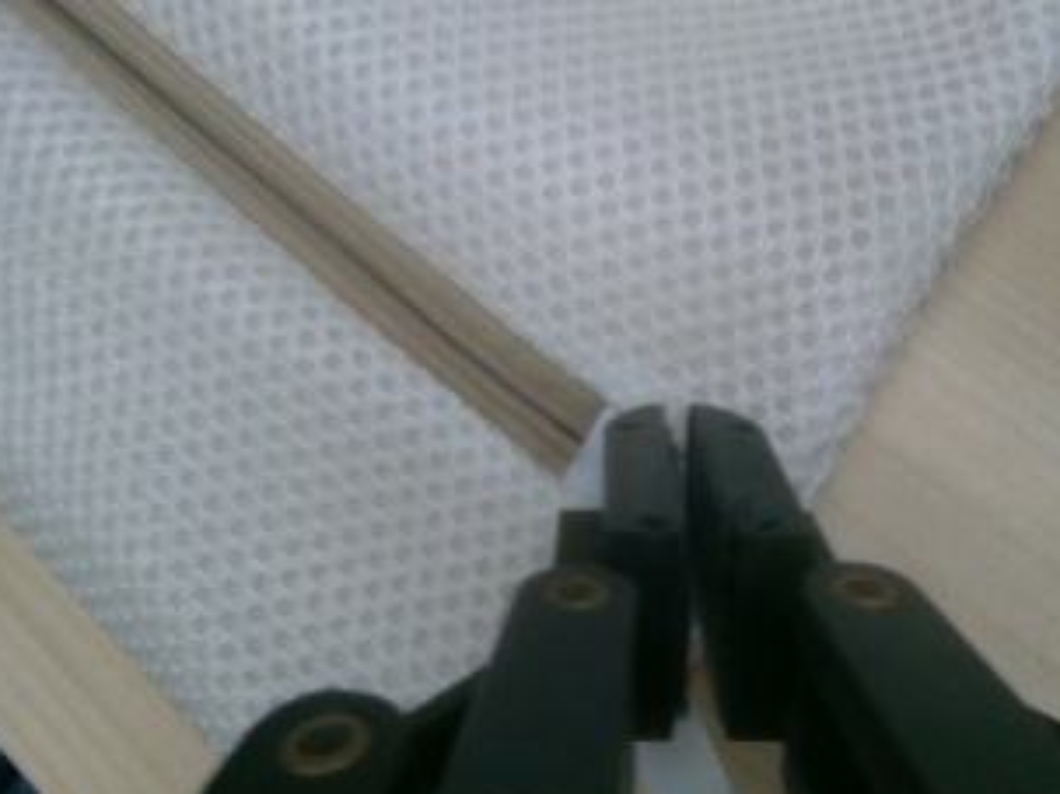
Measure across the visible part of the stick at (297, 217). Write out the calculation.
Physical size: about 1.1 cm
Edges: (279, 240), (327, 181)
Size in pixels = sqrt((327 - 279)^2 + (240 - 181)^2) = 76 px
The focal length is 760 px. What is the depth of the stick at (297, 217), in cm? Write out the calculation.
Depth = focal length * physical size / size in pixels = 760 * 1.1 / 76 = 11.0 cm
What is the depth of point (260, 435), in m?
0.098
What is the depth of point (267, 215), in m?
0.104
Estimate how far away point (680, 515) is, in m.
0.074
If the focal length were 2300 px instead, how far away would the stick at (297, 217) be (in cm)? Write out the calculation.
Depth = focal length * physical size / size in pixels = 2300 * 1.1 / 76 = 33.3 cm
